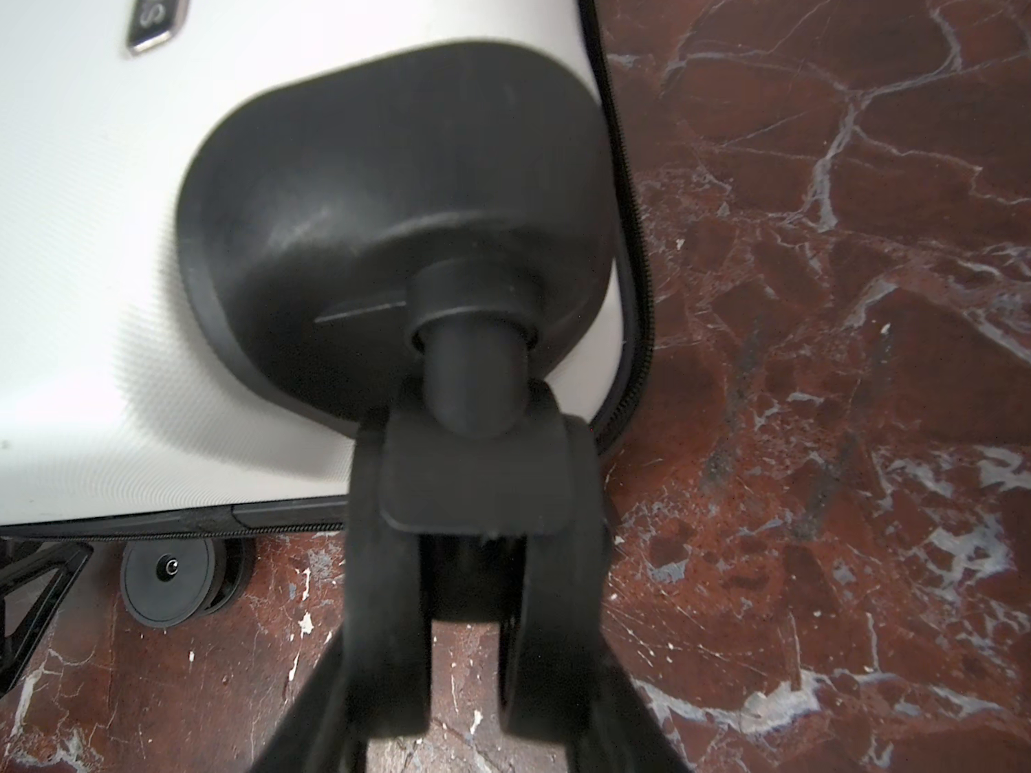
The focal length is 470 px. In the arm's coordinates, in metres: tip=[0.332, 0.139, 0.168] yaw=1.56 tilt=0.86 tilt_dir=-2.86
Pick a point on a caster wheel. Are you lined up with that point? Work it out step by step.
Caster wheel: at (181, 576)
Spot straight below the gripper: (454, 630)
Offset right in the image ≈ -0.201 m
Offset up in the image ≈ 0.001 m
Image right, in the arm's axes = (cos(yaw), sin(yaw)) = (cos(1.56), sin(1.56)) = (0.011, 1.000)
Image up, in the arm's axes = (-sin(yaw), cos(yaw)) = (-1.000, 0.011)
Move = offset right * image right + offset up * image up = -0.201 * (0.011, 1.000) + 0.001 * (-1.000, 0.011) = (-0.003, -0.201) m
Goal = tip + move = (0.332, 0.139) + (-0.003, -0.201) = (0.329, -0.062) m
Length of the move = sqrt((-0.003)^2 + (-0.201)^2) = 0.201 m
Lined up (within 0.02 m)? 0.201 >= 0.02, so no
